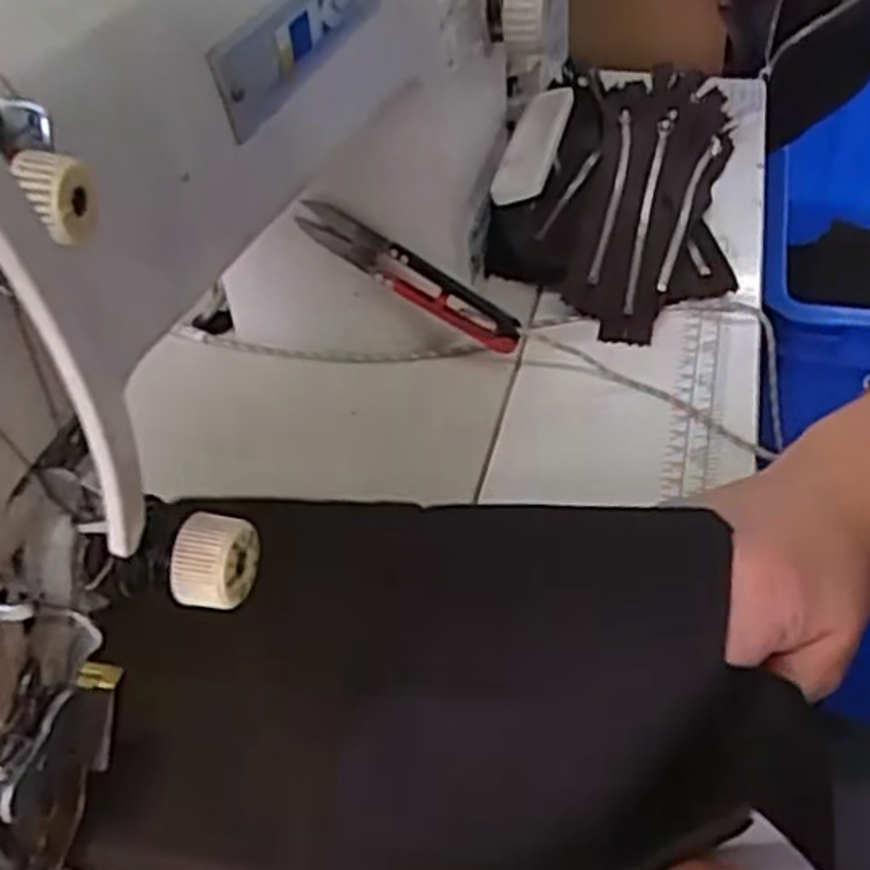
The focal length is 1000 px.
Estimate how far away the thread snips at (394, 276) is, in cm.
44.0
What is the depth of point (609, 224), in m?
0.54
